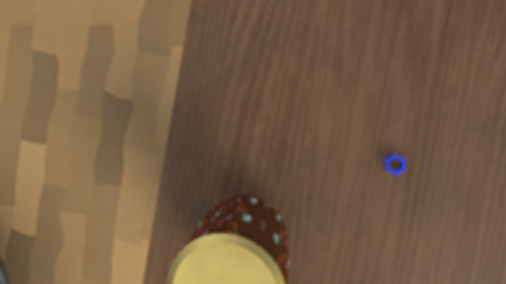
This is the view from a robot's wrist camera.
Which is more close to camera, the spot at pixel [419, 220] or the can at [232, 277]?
the can at [232, 277]
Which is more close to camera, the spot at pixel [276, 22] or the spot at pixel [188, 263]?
the spot at pixel [188, 263]
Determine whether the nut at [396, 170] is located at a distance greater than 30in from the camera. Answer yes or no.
no
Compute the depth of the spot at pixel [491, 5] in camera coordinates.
15.9in
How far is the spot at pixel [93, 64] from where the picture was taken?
16.8in
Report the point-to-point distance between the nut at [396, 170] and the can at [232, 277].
6.3in
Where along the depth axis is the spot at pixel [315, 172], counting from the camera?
16.6in
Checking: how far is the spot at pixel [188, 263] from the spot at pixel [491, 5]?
10.7in
